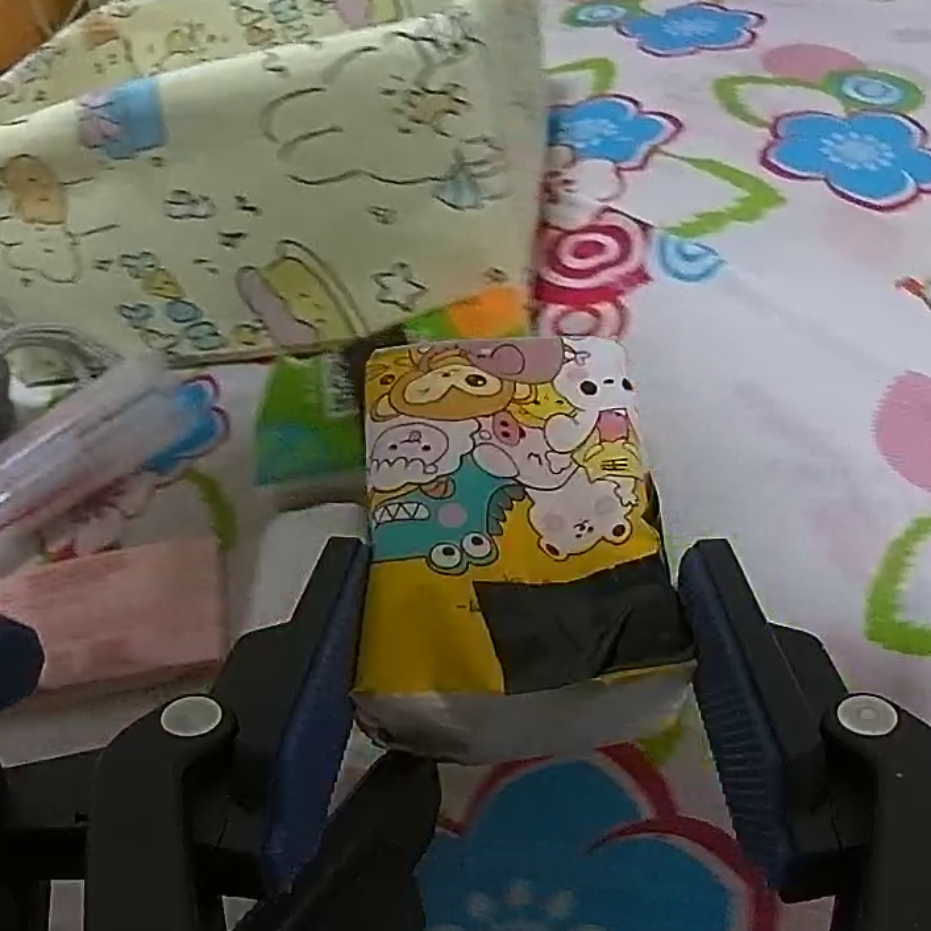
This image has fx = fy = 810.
The pale yellow cartoon-print fabric bin near x=287, y=152 lands on which side, left or right, if the image is flipped top-to-bottom?
A: right
B: left
B
Relative to the pale yellow cartoon-print fabric bin near x=287, y=152, is steering to the right a move away from or toward it?
A: toward
B: away from
B
